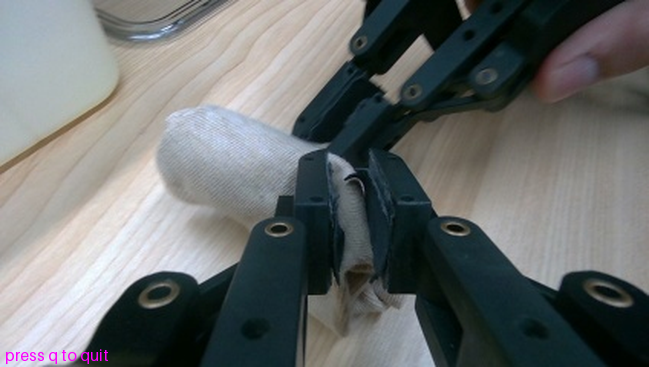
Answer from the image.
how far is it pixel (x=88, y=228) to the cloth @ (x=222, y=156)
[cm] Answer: 7.9
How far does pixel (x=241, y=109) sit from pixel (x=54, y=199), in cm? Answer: 9.0
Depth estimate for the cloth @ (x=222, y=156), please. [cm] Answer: 9.4
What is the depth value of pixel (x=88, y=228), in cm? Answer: 13.0
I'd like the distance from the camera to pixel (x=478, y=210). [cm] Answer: 14.6
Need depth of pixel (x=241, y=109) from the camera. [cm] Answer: 17.3
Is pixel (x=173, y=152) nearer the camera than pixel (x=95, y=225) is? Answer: Yes.
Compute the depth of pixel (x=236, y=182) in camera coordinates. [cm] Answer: 9.6
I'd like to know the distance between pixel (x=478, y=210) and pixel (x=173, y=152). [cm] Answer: 12.4
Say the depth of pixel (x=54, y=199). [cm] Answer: 13.7
